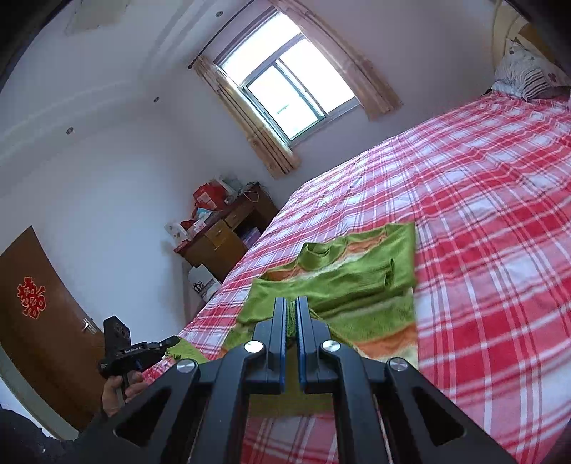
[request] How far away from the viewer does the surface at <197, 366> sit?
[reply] Estimated at 6.6 cm.
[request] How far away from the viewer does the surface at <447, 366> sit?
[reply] Estimated at 16.1 cm.
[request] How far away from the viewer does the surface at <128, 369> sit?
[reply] Estimated at 26.4 cm.
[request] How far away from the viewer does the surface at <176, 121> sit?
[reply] Estimated at 248.8 cm.
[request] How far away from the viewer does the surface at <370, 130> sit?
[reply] Estimated at 184.9 cm.
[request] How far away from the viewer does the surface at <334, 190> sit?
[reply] Estimated at 95.9 cm.
